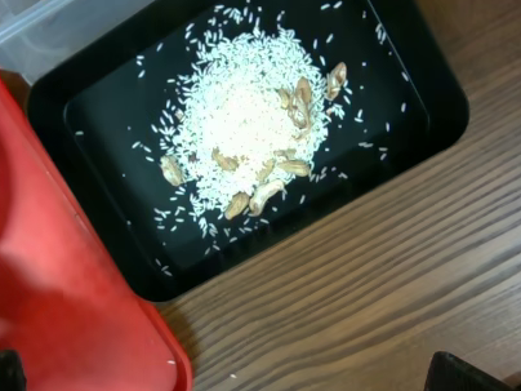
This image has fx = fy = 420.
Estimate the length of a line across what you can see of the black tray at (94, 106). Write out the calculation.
True size ~ 27.5 cm
Edges: (77, 199), (416, 8)
Apparent size = sqrt((416 - 77)**2 + (199 - 8)**2) = 389 px
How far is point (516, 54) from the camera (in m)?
0.308
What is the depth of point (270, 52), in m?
0.318
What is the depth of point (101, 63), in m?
0.316
